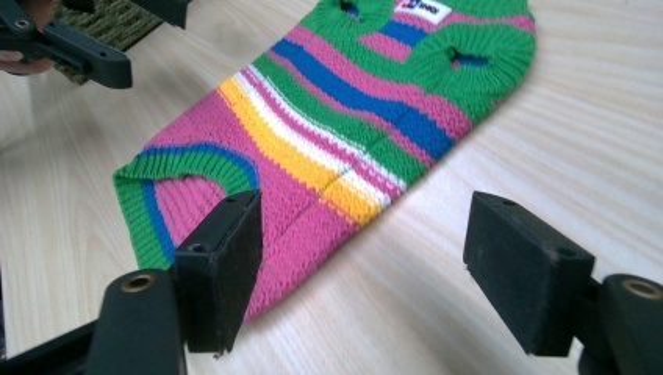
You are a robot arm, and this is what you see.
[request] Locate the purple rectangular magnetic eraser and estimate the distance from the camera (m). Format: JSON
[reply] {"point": null, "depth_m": null}
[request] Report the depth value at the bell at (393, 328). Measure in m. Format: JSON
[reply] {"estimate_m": null}
